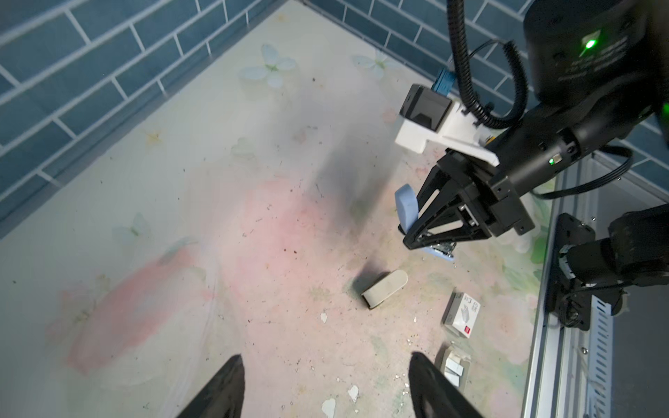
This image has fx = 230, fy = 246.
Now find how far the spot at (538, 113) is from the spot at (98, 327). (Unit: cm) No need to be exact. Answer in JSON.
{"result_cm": 50}
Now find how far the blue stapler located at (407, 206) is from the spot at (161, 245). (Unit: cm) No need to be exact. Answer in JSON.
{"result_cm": 32}
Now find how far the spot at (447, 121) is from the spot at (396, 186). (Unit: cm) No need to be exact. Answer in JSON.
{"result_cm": 23}
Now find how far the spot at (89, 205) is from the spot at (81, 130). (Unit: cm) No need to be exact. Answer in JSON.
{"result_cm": 11}
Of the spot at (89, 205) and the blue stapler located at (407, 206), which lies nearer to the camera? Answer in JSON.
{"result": "blue stapler located at (407, 206)"}
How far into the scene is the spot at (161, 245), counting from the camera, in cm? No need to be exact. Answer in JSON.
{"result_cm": 33}
